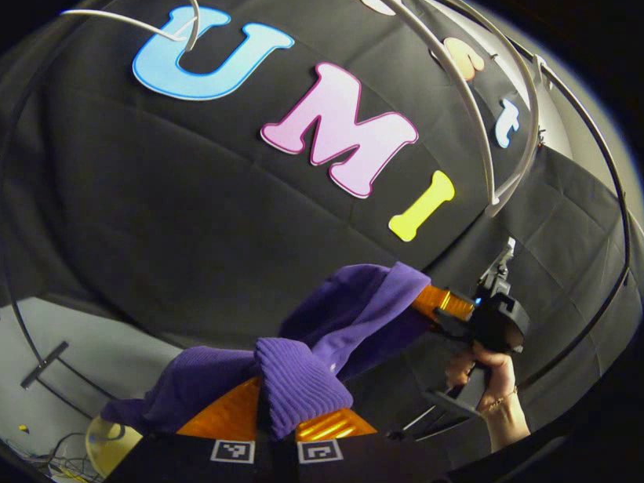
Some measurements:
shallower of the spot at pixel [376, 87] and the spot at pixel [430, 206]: The spot at pixel [376, 87]
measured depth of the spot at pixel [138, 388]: 56 centimeters
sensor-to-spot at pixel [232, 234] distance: 62 centimeters
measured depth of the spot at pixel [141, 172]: 45 centimeters
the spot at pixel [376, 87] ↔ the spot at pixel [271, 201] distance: 44 centimeters
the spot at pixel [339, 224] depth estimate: 70 centimeters
